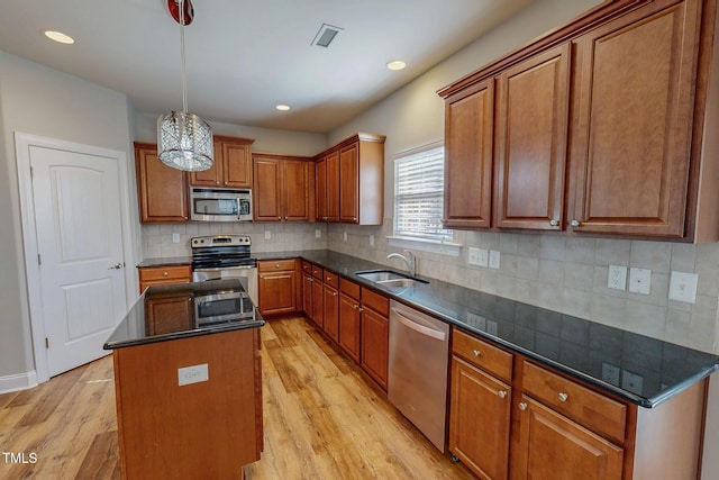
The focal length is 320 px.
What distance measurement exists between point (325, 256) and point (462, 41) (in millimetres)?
2932

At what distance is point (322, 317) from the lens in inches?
149

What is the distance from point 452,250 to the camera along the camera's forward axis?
102 inches

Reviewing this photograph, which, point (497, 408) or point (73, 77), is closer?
point (497, 408)

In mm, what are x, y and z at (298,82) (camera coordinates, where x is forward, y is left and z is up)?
(3121, 595, 1528)

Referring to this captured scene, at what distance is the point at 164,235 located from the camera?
426 centimetres

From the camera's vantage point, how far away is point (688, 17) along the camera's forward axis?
109 centimetres

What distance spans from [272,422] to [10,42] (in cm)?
346

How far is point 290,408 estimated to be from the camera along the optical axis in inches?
96.4

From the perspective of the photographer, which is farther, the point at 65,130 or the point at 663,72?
the point at 65,130

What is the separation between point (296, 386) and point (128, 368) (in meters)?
1.56

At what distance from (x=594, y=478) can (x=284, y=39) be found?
296 cm

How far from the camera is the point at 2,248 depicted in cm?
264

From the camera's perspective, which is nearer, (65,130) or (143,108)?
(65,130)

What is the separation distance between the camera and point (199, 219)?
409 cm

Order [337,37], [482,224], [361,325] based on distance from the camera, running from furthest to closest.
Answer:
[361,325]
[337,37]
[482,224]

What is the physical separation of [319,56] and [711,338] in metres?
2.87

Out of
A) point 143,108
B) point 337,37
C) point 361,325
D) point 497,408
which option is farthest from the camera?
point 143,108

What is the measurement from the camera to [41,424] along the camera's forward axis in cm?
228

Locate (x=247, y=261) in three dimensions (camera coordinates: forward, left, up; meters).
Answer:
(4.16, 1.45, -0.28)

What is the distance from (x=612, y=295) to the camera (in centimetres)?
160

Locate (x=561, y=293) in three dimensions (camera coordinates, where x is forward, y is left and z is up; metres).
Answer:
(1.83, -1.15, -0.31)

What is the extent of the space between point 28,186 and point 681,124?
430 centimetres
